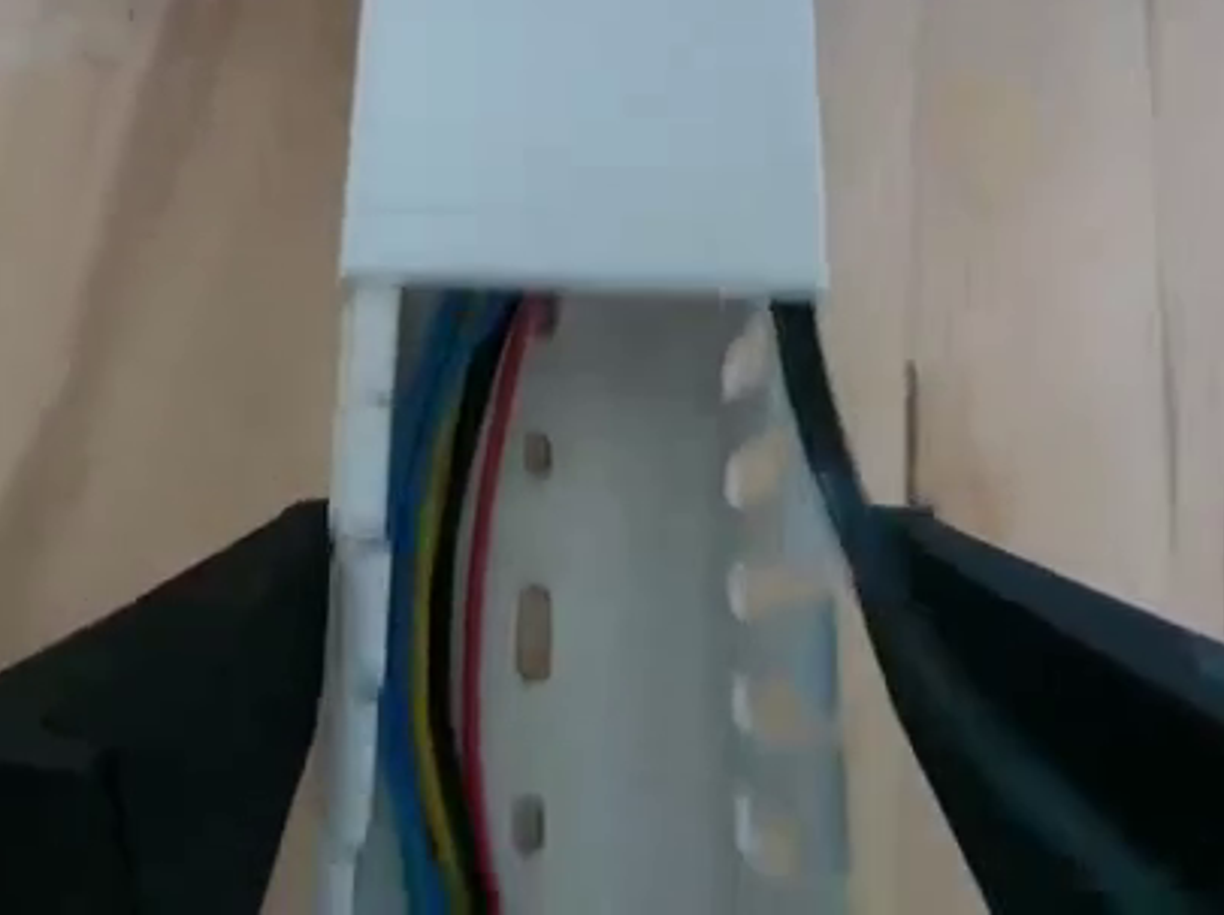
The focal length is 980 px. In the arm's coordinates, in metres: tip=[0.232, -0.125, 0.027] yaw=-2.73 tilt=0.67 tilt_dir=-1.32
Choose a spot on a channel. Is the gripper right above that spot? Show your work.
Channel: pixel (563, 644)
Spot straight below the gripper: (534, 579)
Error right in the picture: about 0.004 m
Error up in the picture: about -0.008 m
Picture right, in the arm's axes = (cos(yaw), sin(yaw)) = (cos(-2.73), sin(-2.73)) = (-0.916, -0.400)
Picture up, in the arm's axes = (-sin(yaw), cos(yaw)) = (0.400, -0.916)
Move = error right * picture right + error up * picture up = 0.004 * (-0.916, -0.400) + (-0.008) * (0.400, -0.916) = (-0.007, 0.006) m
New position = tip + move = (0.232, -0.125) + (-0.007, 0.006) = (0.225, -0.119) m
Length of the move = sqrt((-0.007)^2 + 0.006^2) = 0.009 m
Lined up (within 0.02 m)? 0.009 < 0.02, so yes
